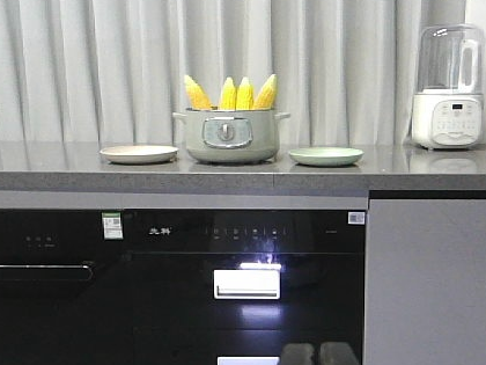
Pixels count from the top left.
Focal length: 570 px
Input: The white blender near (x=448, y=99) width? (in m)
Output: 0.209
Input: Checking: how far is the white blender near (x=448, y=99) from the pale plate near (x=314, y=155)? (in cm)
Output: 51.6
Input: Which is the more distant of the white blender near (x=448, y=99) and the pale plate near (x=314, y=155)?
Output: white blender
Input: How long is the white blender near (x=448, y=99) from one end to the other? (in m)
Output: 0.360
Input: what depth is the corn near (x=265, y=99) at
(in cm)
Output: 147.3
